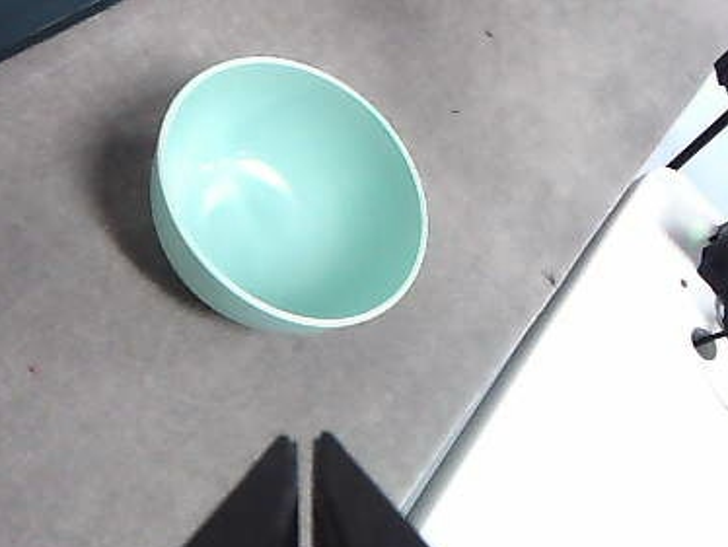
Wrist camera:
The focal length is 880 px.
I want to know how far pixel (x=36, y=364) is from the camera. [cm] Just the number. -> 32.6
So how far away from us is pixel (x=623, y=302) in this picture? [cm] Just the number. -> 51.1
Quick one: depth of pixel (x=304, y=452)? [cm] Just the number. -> 37.3
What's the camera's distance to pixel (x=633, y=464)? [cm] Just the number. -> 46.6
